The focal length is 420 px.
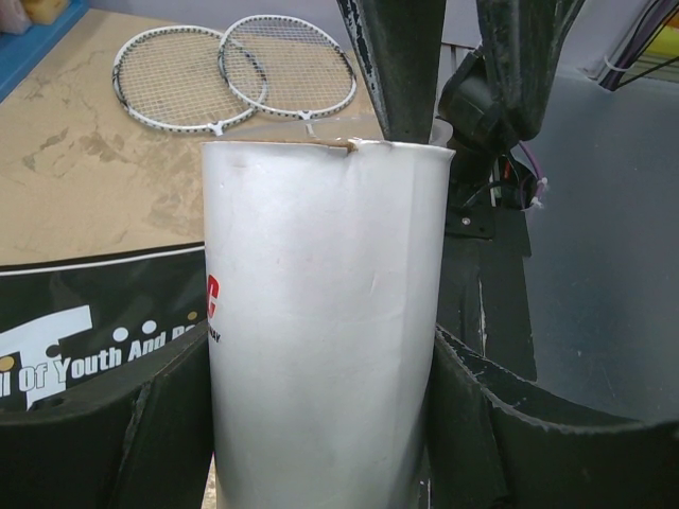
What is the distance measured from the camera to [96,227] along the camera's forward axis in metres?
0.431

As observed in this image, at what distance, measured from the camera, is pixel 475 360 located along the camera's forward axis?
102 millimetres

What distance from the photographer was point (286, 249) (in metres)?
0.082

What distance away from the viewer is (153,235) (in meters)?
0.432

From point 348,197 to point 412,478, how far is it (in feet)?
0.247

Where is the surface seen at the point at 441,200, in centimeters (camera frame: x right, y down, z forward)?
(2.2, -1.3, 9.6)

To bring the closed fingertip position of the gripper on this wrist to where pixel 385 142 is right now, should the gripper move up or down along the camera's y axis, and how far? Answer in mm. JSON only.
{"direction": "up", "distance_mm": 47}

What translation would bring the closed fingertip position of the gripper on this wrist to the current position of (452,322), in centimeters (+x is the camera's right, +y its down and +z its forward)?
(11.4, 4.0, 26.3)

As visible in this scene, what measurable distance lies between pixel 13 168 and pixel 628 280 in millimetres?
701

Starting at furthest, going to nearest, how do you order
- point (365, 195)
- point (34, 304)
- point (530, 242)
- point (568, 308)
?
point (530, 242) → point (568, 308) → point (34, 304) → point (365, 195)

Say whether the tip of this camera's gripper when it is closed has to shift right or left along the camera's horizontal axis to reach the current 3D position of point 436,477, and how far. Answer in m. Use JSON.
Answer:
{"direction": "right", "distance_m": 0.032}

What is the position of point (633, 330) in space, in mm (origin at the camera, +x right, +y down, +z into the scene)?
(298, 75, 423)

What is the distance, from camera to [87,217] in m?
0.436

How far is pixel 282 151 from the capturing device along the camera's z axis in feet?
0.257

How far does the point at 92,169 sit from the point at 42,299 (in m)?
0.176

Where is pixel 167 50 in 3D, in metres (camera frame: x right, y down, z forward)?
(-0.264, -0.305, 0.602)

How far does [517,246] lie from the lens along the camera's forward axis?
46.8 cm

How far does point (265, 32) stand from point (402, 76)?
2.156 ft

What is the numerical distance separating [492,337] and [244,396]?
0.356 meters

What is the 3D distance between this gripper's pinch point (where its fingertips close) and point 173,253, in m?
0.290

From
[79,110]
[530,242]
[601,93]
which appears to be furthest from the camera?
[601,93]

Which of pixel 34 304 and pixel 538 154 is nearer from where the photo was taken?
pixel 34 304

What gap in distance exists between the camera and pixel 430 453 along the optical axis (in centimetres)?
11.8

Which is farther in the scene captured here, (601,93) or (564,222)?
(601,93)

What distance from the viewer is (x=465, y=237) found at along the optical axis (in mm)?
467

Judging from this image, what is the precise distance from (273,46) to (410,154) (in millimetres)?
645

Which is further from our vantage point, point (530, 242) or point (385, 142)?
point (530, 242)
